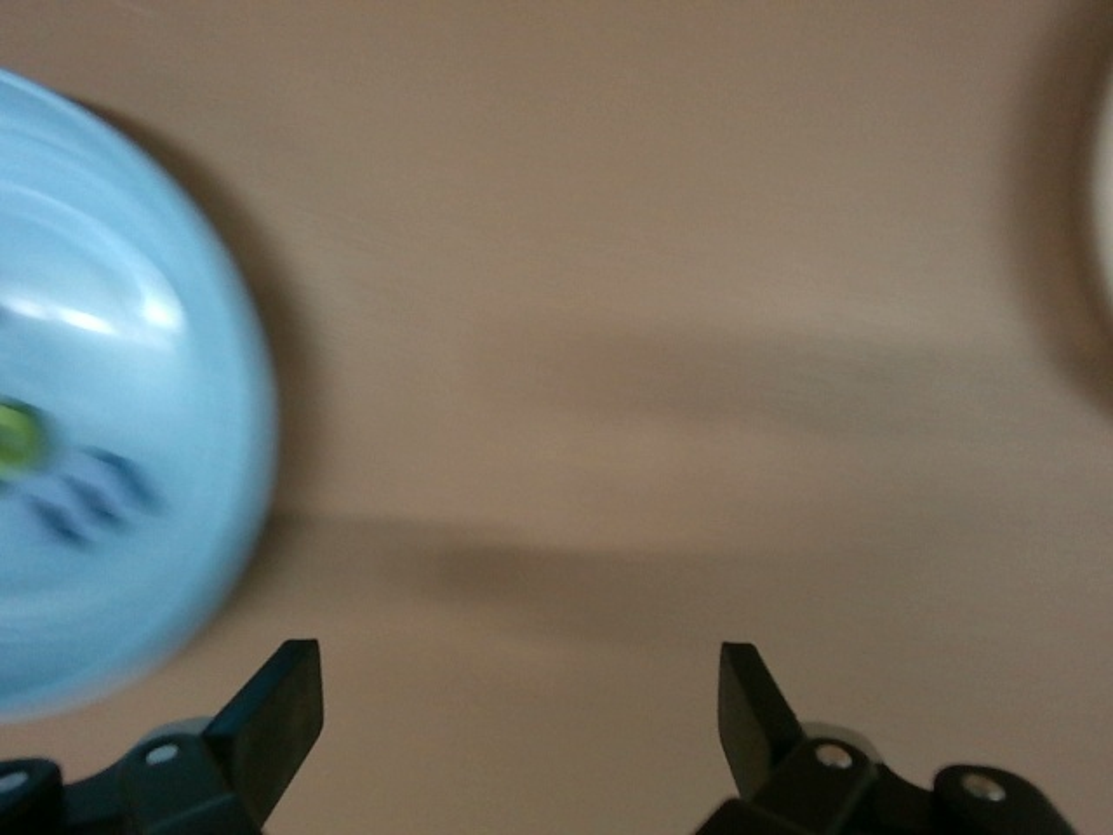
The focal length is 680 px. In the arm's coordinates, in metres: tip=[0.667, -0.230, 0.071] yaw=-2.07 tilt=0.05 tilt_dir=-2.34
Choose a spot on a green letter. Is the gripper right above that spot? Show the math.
Green letter: pixel (14, 437)
Where the gripper would land: (522, 582)
Gap right in the image ≈ -0.157 m
Gap up in the image ≈ 0.057 m
Image right, in the arm's axes = (cos(yaw), sin(yaw)) = (cos(-2.07), sin(-2.07)) = (-0.479, -0.878)
Image up, in the arm's axes = (-sin(yaw), cos(yaw)) = (0.878, -0.479)
Move = gap right · image right + gap up · image up = -0.157 · (-0.479, -0.878) + 0.057 · (0.878, -0.479) = (0.125, 0.111) m
Target = tip + move = (0.667, -0.230) + (0.125, 0.111) = (0.792, -0.119) m
Length of the move = √(0.125² + 0.111²) = 0.167 m
Lined up (within 0.02 m)? 0.167 ≥ 0.02, so no
